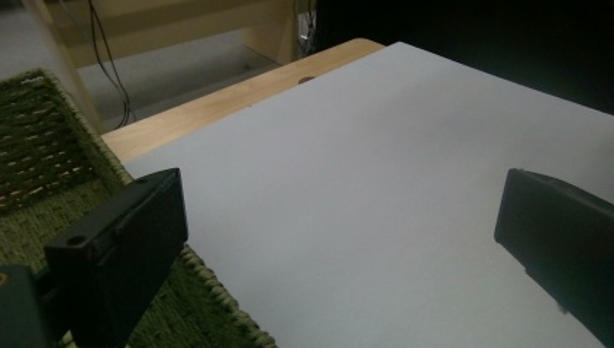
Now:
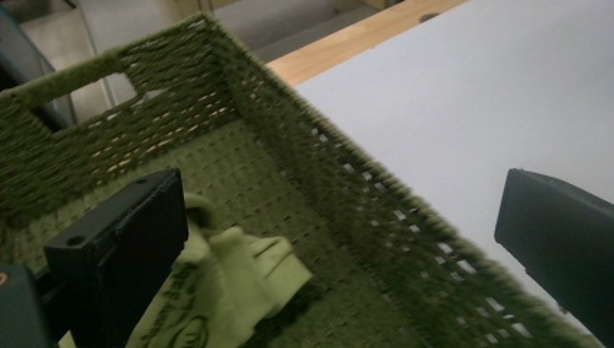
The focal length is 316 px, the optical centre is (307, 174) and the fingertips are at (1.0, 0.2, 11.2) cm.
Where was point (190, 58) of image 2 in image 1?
[26, 115]
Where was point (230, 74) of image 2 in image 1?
[78, 133]
